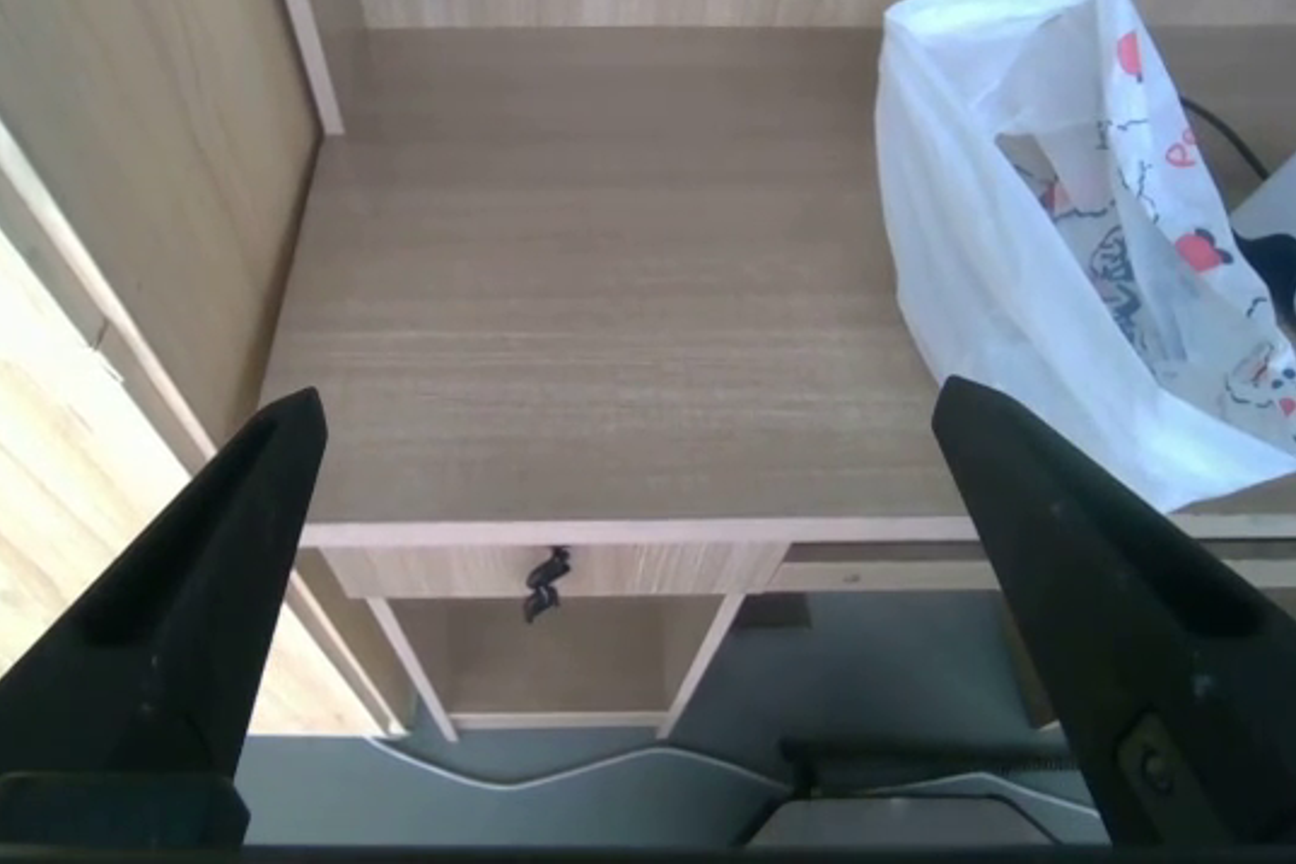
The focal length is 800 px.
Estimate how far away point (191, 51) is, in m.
0.405
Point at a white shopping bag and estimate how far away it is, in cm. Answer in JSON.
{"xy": [1087, 300], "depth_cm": 37.3}
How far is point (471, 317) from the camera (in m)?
0.502
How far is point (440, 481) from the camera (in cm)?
43.9
